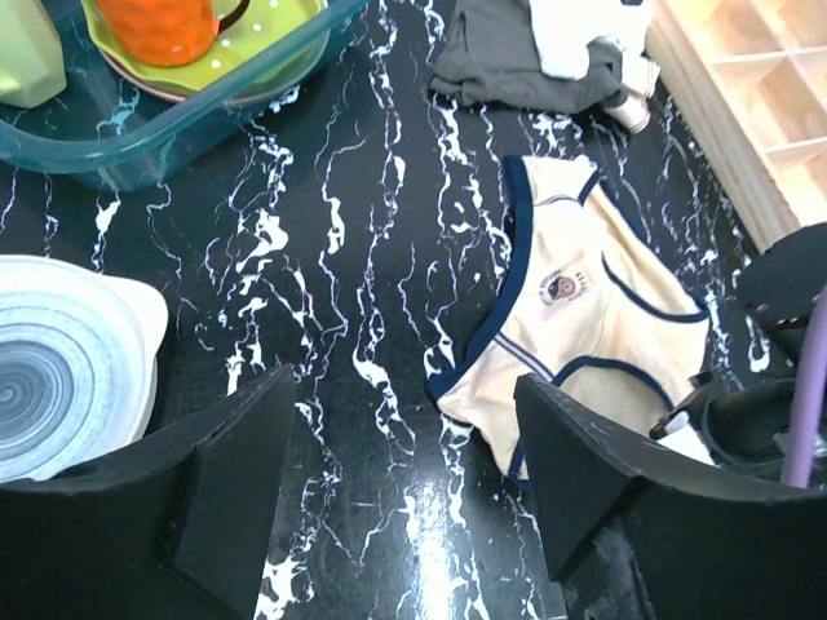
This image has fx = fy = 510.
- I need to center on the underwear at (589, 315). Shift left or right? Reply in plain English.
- My answer: right.
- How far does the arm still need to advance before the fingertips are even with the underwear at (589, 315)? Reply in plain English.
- Around 17.7 centimeters forward.
